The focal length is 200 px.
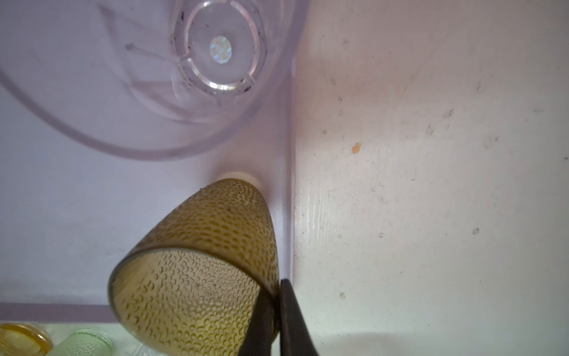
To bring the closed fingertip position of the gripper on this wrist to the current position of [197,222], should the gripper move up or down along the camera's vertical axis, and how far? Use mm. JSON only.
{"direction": "up", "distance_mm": 33}

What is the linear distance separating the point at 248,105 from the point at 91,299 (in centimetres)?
24.5

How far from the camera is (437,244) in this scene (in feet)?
0.574

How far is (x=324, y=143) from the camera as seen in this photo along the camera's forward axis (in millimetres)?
147

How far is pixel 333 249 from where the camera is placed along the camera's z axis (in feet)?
0.584

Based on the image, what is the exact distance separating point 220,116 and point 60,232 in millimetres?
177

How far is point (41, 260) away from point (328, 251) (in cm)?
26.8

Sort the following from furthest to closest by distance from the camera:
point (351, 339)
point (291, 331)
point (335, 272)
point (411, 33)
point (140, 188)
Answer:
point (351, 339) → point (335, 272) → point (140, 188) → point (411, 33) → point (291, 331)

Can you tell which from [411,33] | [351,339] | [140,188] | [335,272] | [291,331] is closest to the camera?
[291,331]

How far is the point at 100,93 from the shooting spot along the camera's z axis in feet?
0.447

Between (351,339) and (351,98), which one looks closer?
(351,98)

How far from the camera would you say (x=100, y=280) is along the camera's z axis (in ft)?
0.637

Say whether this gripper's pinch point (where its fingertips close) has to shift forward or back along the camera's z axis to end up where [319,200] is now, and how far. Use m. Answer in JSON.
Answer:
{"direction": "forward", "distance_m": 0.067}

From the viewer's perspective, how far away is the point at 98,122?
143 millimetres

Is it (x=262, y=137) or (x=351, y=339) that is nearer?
(x=262, y=137)

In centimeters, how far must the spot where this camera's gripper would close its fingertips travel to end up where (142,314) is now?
6.9

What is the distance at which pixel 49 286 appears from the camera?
199mm

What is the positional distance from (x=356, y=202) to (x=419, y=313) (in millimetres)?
143

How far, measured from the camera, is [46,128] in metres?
0.145

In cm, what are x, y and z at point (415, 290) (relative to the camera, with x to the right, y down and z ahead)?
(13.6, 10.2, 19.3)

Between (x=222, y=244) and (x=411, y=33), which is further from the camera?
(x=411, y=33)

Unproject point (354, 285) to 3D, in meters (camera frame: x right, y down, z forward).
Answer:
(0.076, 0.097, 0.192)

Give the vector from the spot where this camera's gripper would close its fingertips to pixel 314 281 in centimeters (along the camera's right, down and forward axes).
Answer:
(3.7, 4.2, 9.5)

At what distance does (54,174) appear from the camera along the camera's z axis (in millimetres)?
157

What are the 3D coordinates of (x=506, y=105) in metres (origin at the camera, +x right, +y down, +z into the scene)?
(0.159, -0.046, 0.137)

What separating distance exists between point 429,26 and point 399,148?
0.234 ft

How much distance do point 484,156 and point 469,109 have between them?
1.50 inches
